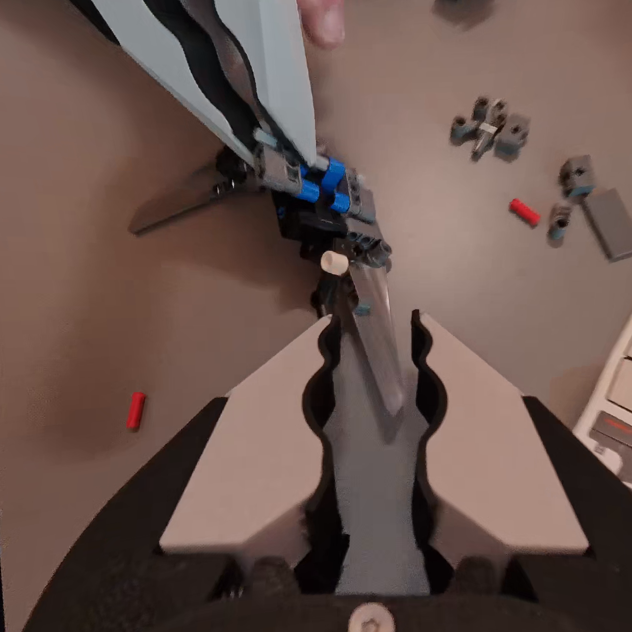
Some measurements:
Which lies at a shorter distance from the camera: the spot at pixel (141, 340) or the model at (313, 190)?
the model at (313, 190)
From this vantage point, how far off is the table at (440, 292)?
about 178 millimetres
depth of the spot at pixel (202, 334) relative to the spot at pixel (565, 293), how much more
about 33 millimetres
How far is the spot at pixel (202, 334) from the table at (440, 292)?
about 114 millimetres
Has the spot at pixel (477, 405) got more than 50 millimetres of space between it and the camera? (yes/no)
yes
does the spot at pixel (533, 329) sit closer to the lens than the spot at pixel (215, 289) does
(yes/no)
yes
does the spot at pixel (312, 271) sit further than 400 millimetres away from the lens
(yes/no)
no
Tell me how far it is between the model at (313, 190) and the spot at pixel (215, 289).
about 73 millimetres
